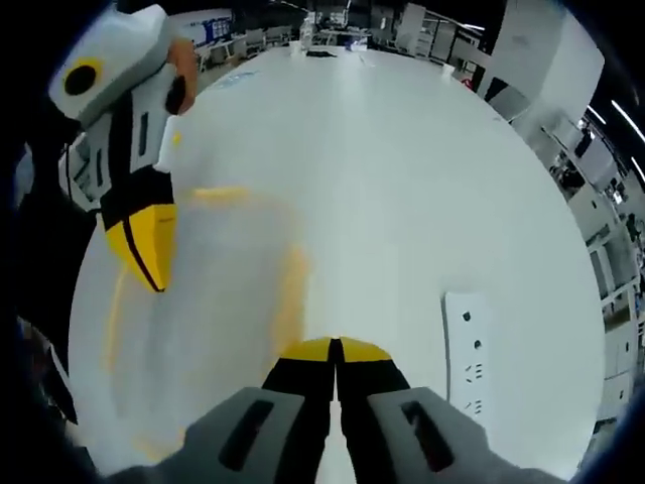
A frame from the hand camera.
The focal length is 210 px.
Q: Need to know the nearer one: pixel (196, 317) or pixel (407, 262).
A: pixel (196, 317)
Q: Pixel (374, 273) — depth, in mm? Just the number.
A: 205
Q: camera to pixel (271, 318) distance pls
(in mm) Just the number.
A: 176
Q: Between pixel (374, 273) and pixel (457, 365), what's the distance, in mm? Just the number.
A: 130
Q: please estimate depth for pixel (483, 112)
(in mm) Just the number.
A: 556
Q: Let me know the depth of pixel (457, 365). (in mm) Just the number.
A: 160
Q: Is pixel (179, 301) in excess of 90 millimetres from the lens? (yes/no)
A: yes
